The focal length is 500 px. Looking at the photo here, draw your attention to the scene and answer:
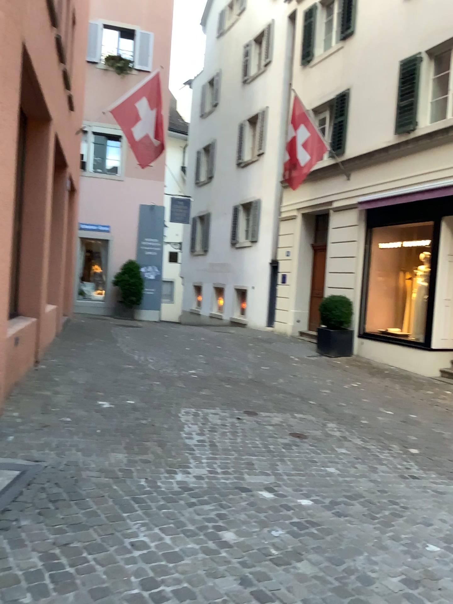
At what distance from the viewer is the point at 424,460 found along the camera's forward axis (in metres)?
4.85

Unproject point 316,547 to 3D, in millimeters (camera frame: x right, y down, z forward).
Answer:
(493, 1370, 2736)

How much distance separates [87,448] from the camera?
3760 mm

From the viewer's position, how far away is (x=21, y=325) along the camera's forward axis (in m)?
4.34

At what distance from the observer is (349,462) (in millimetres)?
4398

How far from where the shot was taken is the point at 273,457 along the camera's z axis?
4238 millimetres

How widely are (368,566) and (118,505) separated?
139cm

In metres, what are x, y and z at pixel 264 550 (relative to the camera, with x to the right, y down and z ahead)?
(0.20, 1.32, 2.61)

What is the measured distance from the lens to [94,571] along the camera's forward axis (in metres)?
2.21

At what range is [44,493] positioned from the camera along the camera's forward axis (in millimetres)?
2896

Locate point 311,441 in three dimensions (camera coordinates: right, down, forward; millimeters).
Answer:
(835, 1419, 4895)

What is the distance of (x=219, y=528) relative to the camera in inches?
109

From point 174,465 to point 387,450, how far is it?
7.73ft

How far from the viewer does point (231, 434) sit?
189 inches
